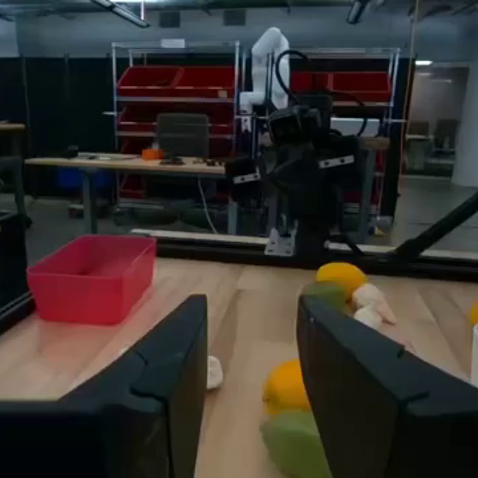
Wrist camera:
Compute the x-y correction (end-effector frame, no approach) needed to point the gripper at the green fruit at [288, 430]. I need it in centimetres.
3.9 cm to the right / 17.4 cm down
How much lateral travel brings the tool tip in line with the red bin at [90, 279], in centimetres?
16.5 cm to the left
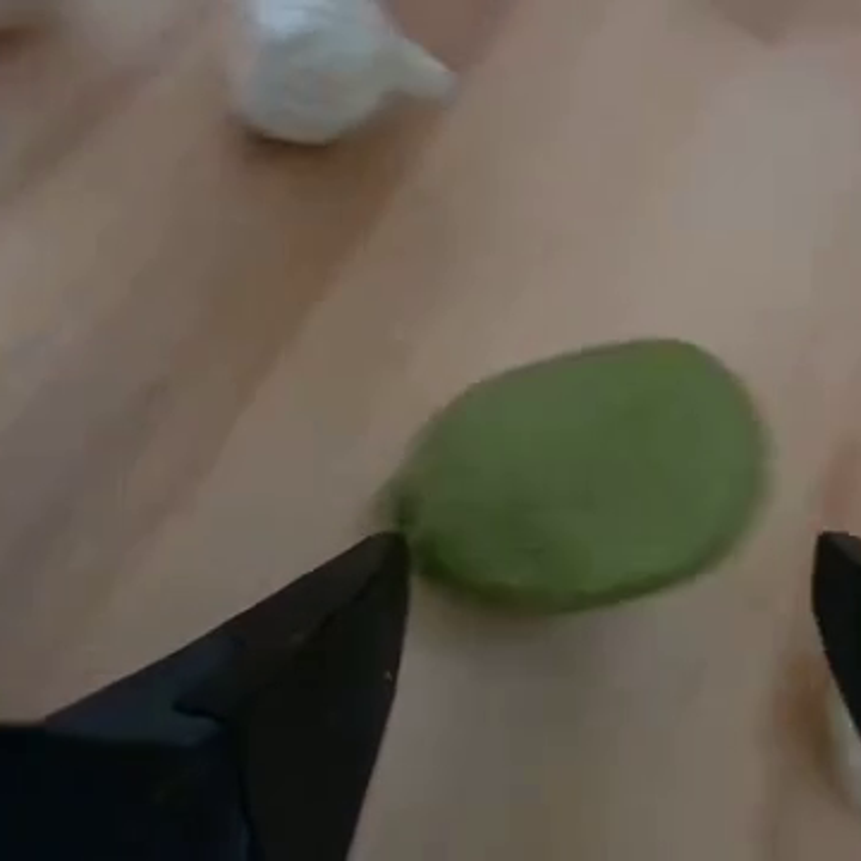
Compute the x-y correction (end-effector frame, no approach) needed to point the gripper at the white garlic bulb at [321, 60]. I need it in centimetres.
4.9 cm to the left / 7.1 cm up
